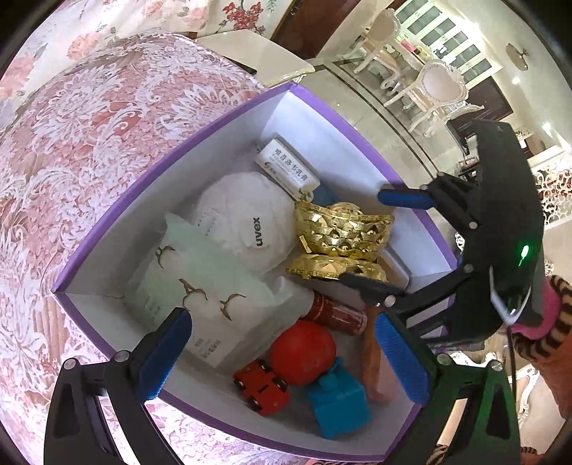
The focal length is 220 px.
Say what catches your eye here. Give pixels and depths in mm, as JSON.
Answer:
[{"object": "blue block", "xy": [338, 404], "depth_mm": 152}, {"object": "red toy car", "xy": [261, 388], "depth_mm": 163}, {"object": "white carton", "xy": [286, 164], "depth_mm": 220}, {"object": "gold ingot ornament", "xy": [343, 235], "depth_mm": 194}, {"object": "white uvex mask", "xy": [247, 218], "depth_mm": 199}, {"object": "green tissue pack", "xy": [200, 272], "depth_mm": 143}]

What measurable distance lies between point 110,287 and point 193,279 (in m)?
0.072

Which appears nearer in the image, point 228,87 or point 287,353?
point 287,353

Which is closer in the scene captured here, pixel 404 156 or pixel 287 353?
pixel 287 353

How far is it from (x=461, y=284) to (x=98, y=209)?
1.070 feet

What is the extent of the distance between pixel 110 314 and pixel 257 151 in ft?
0.685

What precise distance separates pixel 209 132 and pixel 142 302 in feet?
0.434

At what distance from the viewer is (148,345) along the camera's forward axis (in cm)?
6.7

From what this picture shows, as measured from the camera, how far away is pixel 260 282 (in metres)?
0.164

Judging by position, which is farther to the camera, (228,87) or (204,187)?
(228,87)

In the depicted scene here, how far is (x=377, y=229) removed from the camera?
0.194m

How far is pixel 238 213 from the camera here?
0.197 meters

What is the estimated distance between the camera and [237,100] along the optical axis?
27.0 centimetres

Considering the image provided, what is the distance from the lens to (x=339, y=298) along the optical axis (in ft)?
0.798

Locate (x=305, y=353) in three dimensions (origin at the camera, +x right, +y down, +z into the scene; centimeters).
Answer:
(1.9, 9.3, 17.5)

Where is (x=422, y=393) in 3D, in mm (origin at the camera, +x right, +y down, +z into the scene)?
(50, 52, 53)

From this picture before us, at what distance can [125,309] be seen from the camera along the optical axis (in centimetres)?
13.9

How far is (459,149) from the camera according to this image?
290.7cm
